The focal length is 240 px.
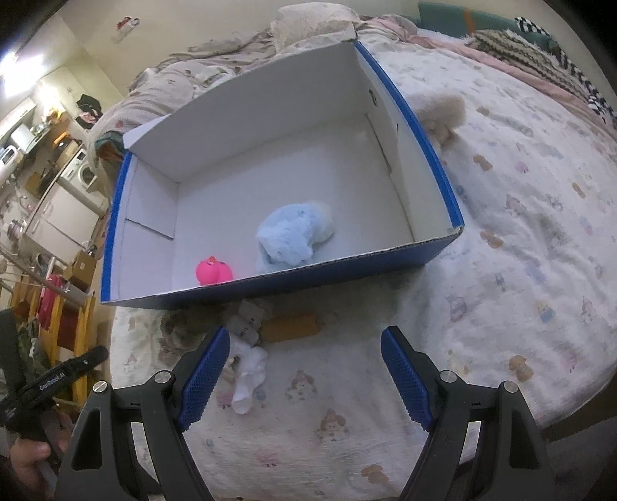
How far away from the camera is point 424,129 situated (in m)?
0.234

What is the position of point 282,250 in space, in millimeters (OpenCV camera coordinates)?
(-19, -13, 185)

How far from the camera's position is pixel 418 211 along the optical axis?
186mm

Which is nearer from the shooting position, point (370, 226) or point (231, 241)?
point (370, 226)

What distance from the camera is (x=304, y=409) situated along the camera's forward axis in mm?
186

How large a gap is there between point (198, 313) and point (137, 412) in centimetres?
22.5

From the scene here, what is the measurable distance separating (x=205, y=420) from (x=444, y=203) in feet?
0.956

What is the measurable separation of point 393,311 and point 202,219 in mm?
277

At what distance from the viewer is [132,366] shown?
0.268 metres

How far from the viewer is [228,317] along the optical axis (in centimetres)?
25.0

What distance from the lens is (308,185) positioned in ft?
0.894

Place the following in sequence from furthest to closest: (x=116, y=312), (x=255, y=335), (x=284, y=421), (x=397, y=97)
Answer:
1. (x=116, y=312)
2. (x=255, y=335)
3. (x=284, y=421)
4. (x=397, y=97)

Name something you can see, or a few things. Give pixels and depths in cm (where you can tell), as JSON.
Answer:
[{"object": "box", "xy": [436, 170], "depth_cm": 11.9}, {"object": "pink toy", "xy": [213, 271], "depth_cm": 25.0}, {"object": "beige plush", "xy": [444, 112], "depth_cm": 21.0}, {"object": "white sock", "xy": [247, 372], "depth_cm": 19.7}, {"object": "bed", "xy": [521, 251]}, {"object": "blue plush", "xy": [295, 235], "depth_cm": 18.7}]

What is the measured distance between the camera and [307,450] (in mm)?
166

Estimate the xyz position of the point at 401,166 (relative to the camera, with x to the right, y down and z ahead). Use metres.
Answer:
(0.090, -0.096, 0.199)

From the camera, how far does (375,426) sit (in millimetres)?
161

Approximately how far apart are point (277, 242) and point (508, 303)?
0.222 meters

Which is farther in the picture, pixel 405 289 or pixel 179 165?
pixel 179 165
